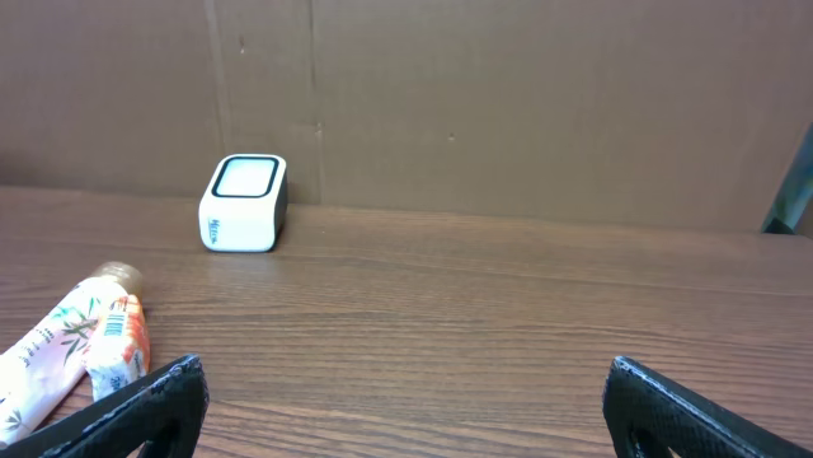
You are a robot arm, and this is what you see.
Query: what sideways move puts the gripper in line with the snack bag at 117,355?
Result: 7.7 in to the left
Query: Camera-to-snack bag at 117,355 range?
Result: Roughly 11.0 in
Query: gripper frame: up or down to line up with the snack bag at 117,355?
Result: Down
